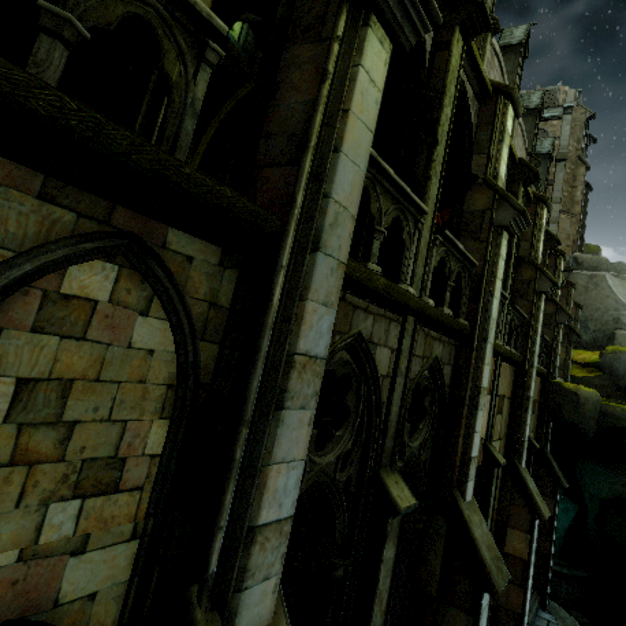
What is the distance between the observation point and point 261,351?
3.58 meters

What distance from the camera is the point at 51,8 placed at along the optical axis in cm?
242

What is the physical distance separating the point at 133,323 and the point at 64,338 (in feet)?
1.41

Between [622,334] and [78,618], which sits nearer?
[78,618]

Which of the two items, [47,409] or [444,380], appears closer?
[47,409]

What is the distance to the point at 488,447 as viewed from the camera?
1097cm

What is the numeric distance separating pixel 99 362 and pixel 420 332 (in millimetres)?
5073

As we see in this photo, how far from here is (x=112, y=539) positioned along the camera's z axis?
3227mm

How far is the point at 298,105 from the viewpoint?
394 cm

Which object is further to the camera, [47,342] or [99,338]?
[99,338]

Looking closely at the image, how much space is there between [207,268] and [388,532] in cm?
453

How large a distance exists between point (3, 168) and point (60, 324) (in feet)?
2.98

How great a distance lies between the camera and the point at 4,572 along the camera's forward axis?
273cm

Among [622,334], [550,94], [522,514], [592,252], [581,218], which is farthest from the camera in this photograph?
[592,252]

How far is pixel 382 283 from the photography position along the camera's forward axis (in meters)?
5.39

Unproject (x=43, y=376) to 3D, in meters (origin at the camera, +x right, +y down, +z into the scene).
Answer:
(-1.54, 0.35, 2.71)

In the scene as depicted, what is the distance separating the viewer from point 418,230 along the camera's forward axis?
20.8 ft

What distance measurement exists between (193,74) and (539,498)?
14.2m

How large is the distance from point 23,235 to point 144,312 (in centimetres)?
88

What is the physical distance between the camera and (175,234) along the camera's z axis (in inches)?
127

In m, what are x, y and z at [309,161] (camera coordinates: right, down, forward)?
(-0.02, -1.32, 3.71)

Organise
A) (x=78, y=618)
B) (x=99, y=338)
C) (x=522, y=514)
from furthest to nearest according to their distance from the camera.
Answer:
(x=522, y=514), (x=78, y=618), (x=99, y=338)

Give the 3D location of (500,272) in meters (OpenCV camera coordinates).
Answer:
(3.96, -0.86, 8.83)
